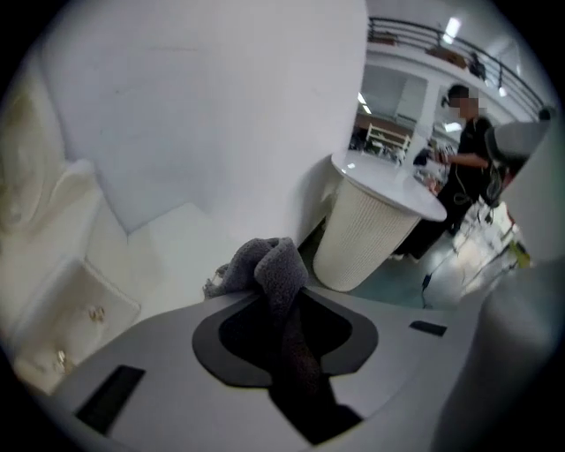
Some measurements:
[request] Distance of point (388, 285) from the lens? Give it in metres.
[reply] ~0.938 meters
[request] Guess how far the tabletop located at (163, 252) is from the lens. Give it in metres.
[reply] ~0.137 meters
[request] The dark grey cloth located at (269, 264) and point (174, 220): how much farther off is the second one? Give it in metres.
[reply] ~0.097 meters
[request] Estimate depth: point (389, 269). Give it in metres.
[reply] ~1.058 meters
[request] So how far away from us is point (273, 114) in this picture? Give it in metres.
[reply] ~0.269 meters
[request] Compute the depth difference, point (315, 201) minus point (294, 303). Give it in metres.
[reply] ~0.743 meters
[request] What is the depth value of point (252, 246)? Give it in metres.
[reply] ~0.096 meters
